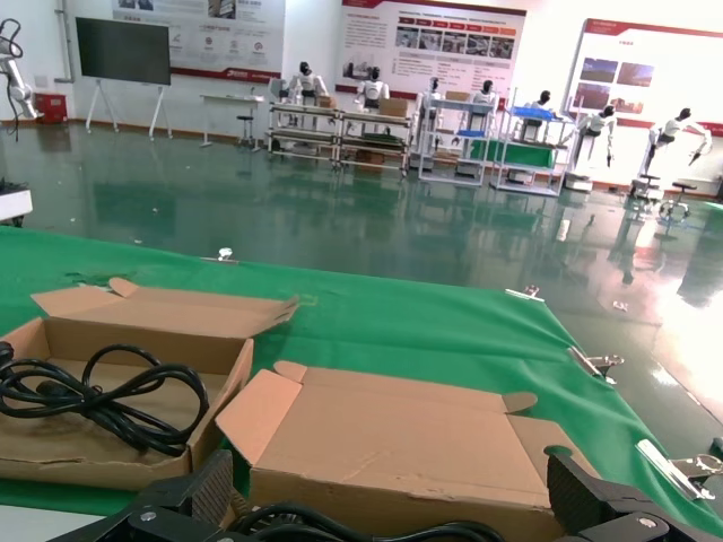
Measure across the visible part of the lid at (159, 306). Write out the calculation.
True size ~ 30.9 cm
Edge pixels: (43, 293), (286, 321)
Size in the image = sqrt((286 - 43)**2 + (321 - 293)**2) = 245 px
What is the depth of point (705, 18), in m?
6.01
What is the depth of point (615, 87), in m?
6.31
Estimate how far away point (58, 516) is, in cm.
33.1
